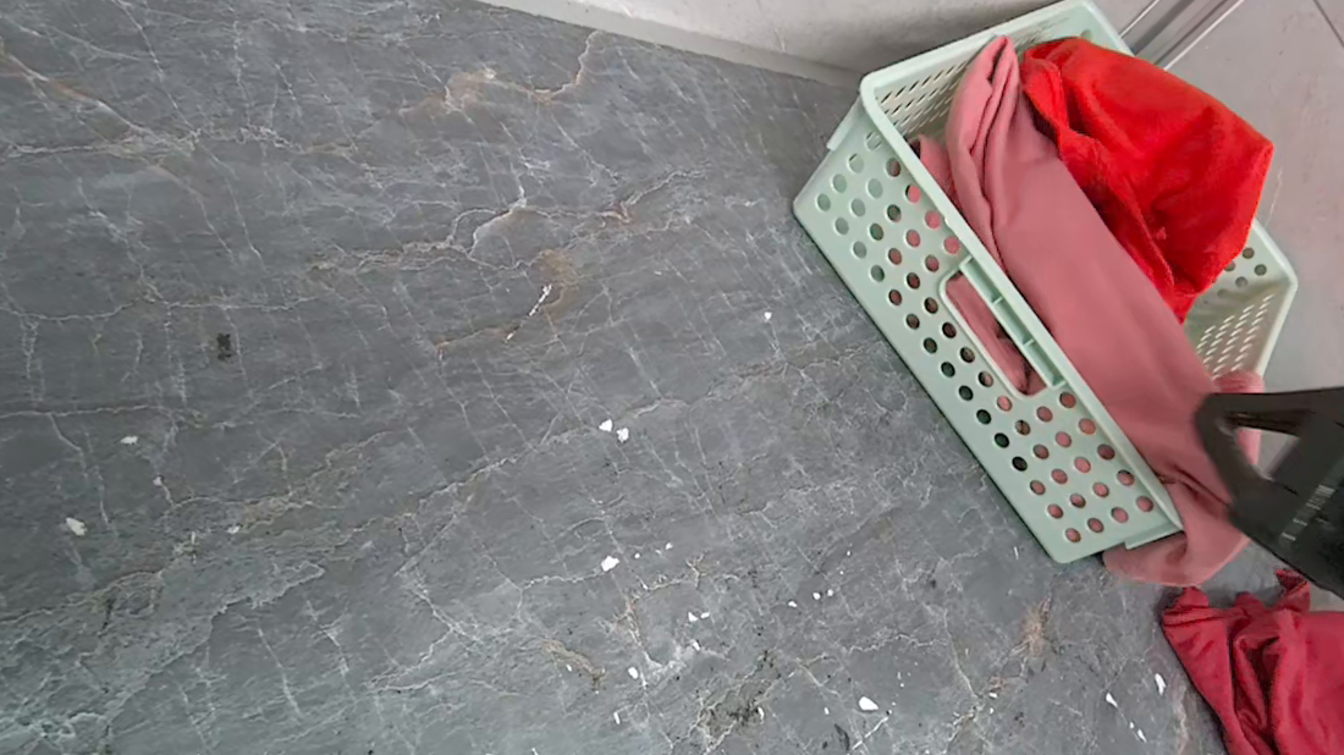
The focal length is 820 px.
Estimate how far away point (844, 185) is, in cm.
41.1
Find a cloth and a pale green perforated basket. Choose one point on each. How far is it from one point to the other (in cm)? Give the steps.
Cloth: pixel (1163, 155), depth ≈ 47.1 cm
Pale green perforated basket: pixel (870, 202), depth ≈ 40.6 cm
Gap in the image plane ≈ 17.9 cm
Depth gap = 47.1 - 40.6 = 6.5 cm
Total distance = √(gap in the image plane² + depth gap²) = √(17.9² + 6.5²) = 19.0 cm
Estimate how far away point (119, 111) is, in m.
0.275
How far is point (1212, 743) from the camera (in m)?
0.461
